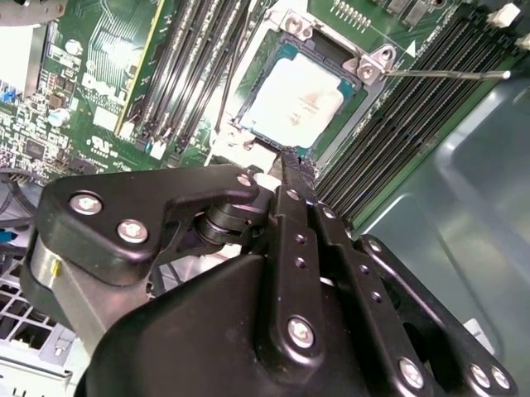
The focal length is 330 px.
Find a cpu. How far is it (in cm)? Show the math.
Position in the image: (297, 98)
Opposite edges: (272, 139), (319, 66)
Size in pixels = sqrt((319 - 272)^2 + (139 - 66)^2) = 87 px
Physical size: about 4.8 cm
Depth = focal length * physical size / size in pixels = 330 * 4.8 / 87 = 18.2 cm
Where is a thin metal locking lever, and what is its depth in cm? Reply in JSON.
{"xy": [447, 74], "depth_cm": 13.4}
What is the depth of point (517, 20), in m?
0.150
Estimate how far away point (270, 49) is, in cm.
17.4
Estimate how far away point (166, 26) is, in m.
0.157
